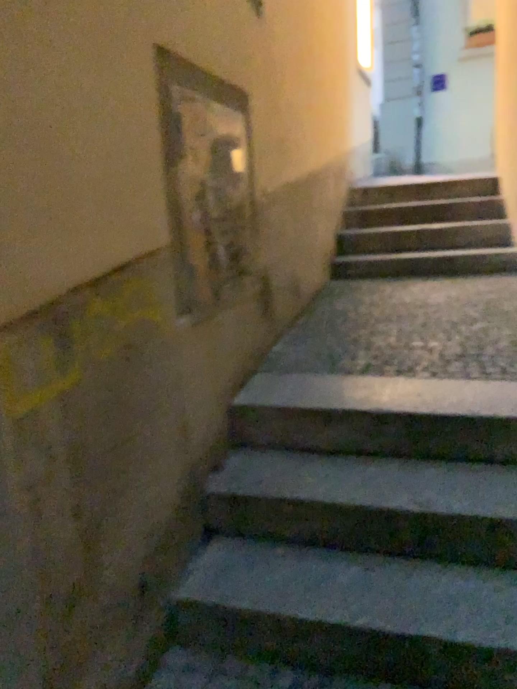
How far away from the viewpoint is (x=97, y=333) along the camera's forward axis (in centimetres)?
144

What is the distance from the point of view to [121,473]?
1.56 metres

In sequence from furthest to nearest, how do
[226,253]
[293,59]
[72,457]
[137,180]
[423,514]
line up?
[293,59] → [226,253] → [423,514] → [137,180] → [72,457]

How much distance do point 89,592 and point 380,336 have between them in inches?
76.1

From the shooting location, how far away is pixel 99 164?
1.44 m

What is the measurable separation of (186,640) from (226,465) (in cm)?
60

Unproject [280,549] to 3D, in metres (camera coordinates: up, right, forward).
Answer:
(-0.68, 0.07, 1.87)

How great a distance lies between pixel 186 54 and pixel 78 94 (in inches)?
29.6

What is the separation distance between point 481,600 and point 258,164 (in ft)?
7.10

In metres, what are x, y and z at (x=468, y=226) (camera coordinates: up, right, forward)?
(0.86, 1.63, 4.51)

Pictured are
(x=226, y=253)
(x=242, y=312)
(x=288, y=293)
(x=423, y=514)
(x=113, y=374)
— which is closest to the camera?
(x=113, y=374)

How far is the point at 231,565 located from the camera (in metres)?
1.84

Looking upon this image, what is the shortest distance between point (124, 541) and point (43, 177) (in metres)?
0.96

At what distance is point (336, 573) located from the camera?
1.75 metres

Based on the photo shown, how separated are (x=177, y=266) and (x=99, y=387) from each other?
62 centimetres

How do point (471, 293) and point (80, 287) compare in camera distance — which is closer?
point (80, 287)

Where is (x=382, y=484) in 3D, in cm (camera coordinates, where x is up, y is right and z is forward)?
(-49, 41, 193)

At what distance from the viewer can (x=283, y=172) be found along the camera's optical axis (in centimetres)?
345

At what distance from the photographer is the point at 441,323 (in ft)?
10.0

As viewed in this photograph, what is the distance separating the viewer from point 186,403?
2018 mm

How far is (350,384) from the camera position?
233 centimetres

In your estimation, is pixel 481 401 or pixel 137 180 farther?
pixel 481 401

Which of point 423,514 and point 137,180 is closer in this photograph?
point 137,180
